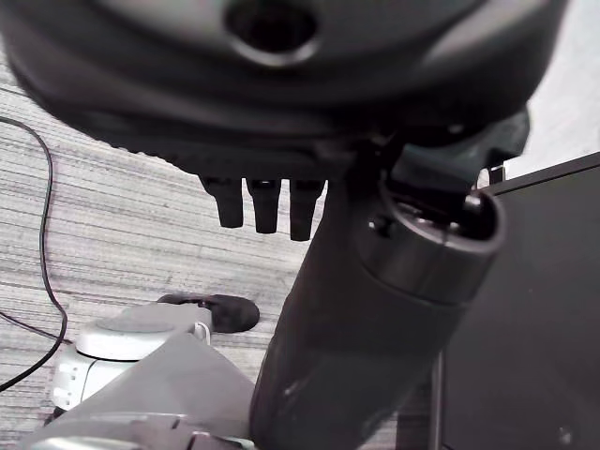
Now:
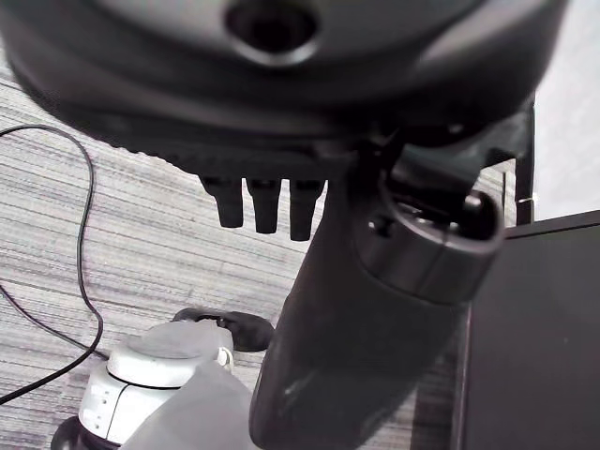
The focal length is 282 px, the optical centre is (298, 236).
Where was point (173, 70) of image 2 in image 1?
on the gripper
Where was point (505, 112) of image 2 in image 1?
on the gripper
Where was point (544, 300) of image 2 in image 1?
[571, 297]
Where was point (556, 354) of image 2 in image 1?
[577, 353]
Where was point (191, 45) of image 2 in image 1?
on the gripper
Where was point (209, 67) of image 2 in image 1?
on the gripper
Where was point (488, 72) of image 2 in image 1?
on the gripper
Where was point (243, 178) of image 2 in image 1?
on the gripper
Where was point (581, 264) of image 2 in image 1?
out of view
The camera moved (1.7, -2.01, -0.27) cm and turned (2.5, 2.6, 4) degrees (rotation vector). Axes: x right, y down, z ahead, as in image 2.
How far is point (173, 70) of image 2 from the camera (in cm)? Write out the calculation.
Match in image 1: it moves with the camera, so can't triangulate
Depth by eye: about 4.4 cm
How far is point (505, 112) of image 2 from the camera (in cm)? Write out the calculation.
Match in image 1: it moves with the camera, so can't triangulate
Depth by eye: about 5.3 cm
